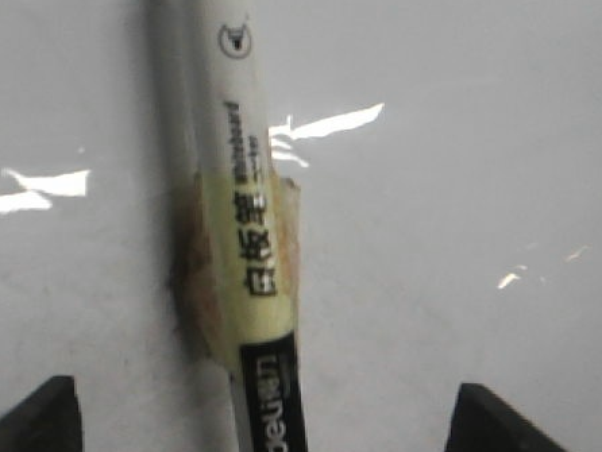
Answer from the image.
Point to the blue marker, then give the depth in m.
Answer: I don't see any blue marker in this image.
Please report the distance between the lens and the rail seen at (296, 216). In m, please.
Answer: I can't spot any rail.
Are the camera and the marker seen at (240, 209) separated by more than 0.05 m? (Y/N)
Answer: Y.
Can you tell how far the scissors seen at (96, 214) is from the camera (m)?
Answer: The camera can't see the scissors from here.
